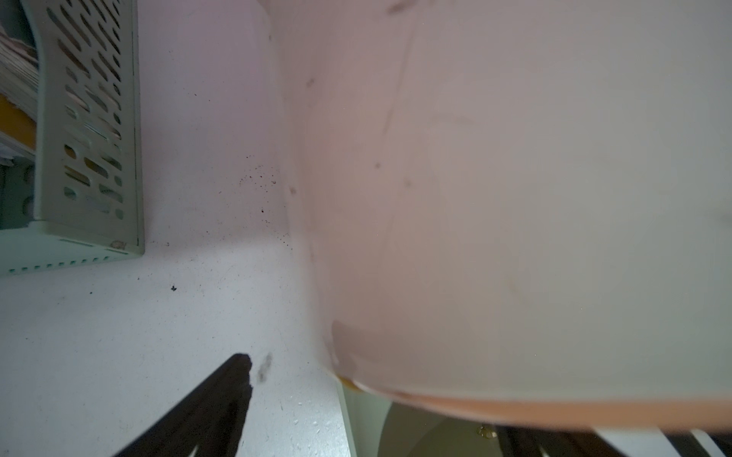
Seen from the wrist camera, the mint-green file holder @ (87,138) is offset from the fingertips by 180 mm left.
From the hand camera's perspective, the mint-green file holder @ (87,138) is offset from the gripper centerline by 60 mm up.
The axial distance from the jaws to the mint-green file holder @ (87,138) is 108 mm.
